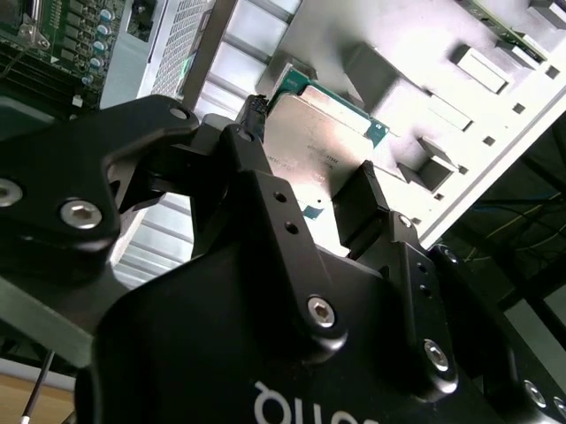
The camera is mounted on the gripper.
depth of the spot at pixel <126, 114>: 94 millimeters
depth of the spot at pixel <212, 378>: 56 millimeters
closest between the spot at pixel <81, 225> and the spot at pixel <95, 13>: the spot at pixel <81, 225>
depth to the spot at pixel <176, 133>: 101 millimeters
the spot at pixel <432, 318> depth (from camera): 85 millimeters
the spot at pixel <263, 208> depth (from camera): 84 millimeters
